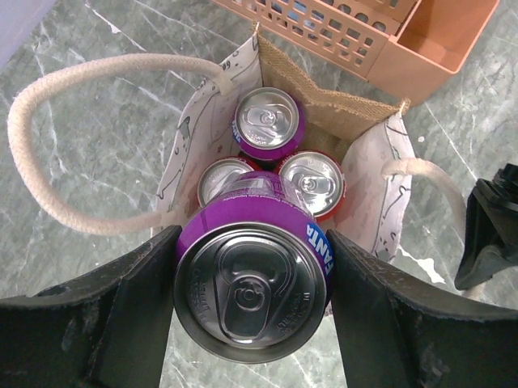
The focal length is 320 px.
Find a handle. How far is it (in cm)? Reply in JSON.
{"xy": [54, 82], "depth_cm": 16.2}
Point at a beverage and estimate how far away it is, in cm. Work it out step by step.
Pixel: (316, 174)
Edges: (295, 153), (338, 205)
Size in pixels = √((338 - 295)² + (205 - 153)²) = 67 px
Actual size ≈ 5.6 cm
Depth = focal length × actual size / size in pixels = 320 × 5.6 / 67 = 26.7 cm
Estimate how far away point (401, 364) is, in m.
0.072
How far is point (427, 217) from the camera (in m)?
0.362
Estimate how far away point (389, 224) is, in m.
0.234
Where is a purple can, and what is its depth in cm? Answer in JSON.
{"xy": [254, 255], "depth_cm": 11.0}
